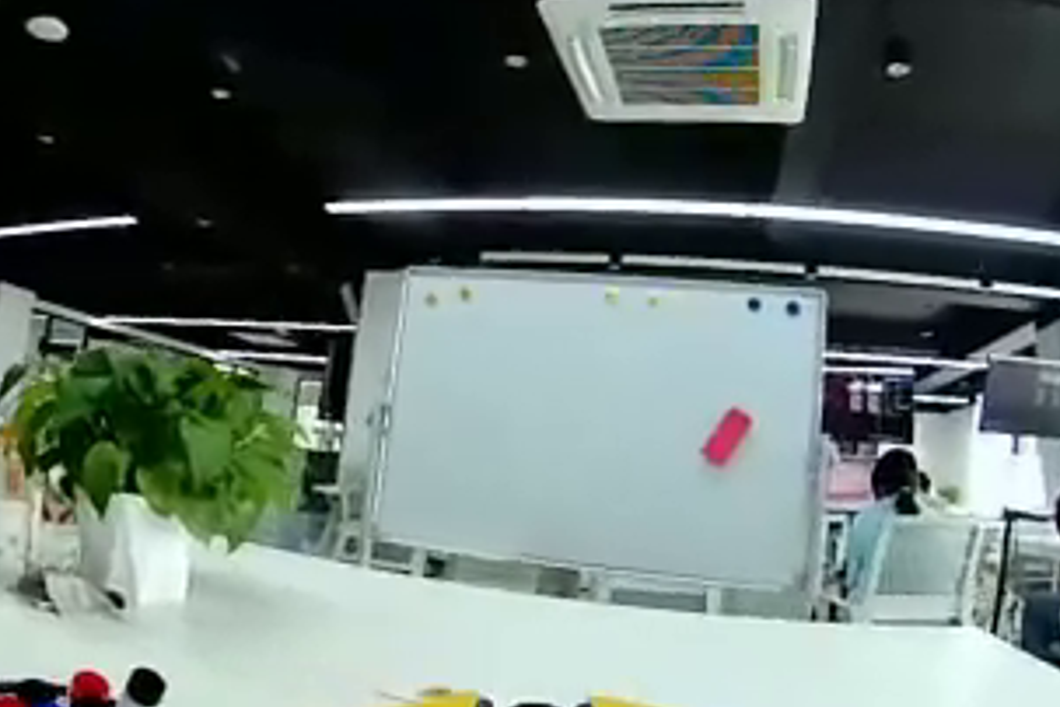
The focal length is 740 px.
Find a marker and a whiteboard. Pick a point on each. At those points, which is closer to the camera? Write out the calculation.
Marker: at (145, 687), depth ≈ 21.5 cm
Whiteboard: at (557, 404), depth ≈ 148.9 cm
Depths: 21.5 < 148.9
Closer to the camera: marker
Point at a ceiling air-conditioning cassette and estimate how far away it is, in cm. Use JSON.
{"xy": [673, 54], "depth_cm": 251.3}
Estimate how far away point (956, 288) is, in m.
4.948
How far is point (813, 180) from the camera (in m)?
3.805
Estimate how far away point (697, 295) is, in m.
1.444
